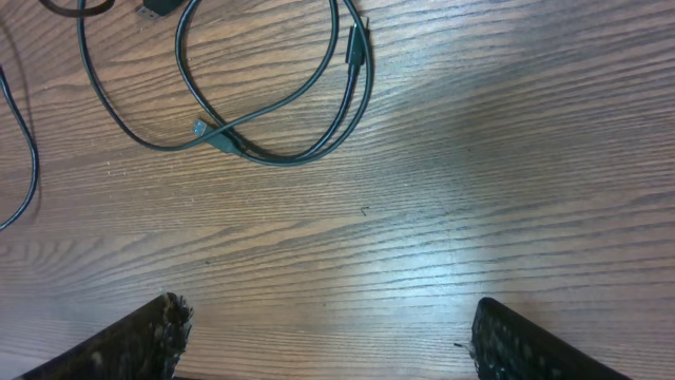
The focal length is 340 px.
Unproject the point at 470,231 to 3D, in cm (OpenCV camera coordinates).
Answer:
(9.9, 3.1, 24.8)

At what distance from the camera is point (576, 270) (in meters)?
0.235

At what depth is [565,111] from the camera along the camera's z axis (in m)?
0.203

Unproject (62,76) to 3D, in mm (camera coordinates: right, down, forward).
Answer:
(-250, -103, 312)

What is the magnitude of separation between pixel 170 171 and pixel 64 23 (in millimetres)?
150

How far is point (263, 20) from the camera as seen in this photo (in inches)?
9.34

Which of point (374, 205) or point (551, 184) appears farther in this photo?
point (374, 205)

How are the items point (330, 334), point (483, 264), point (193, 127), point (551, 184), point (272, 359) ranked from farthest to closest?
point (272, 359) → point (330, 334) → point (193, 127) → point (483, 264) → point (551, 184)

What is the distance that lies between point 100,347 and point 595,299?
0.956 ft

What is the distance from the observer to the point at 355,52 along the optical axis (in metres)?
0.221

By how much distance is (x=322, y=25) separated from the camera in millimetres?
227

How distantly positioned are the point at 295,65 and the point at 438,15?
0.099 m

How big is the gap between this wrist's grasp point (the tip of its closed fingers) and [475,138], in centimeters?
17.3

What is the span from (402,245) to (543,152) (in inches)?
4.62

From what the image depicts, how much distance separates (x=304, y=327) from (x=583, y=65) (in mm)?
304

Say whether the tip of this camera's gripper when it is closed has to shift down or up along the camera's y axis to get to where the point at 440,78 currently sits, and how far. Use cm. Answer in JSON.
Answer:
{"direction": "up", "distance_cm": 10.5}

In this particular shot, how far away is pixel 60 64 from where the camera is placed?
30.7cm

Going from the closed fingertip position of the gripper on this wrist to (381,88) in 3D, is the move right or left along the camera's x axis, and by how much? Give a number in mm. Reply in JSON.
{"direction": "right", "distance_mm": 32}

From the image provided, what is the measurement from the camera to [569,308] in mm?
247

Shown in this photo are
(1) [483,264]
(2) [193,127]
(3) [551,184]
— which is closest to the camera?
(3) [551,184]

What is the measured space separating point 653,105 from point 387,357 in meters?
0.273

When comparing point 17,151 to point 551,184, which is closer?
point 551,184

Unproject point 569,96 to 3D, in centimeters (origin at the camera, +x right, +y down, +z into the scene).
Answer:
(13.8, -5.4, 19.9)

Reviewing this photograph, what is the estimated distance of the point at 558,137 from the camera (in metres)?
0.209

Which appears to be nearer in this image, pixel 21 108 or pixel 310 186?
pixel 310 186

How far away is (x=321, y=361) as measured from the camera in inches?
13.64

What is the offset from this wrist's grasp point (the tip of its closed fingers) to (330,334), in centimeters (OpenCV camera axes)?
(-0.3, 10.5, 23.4)
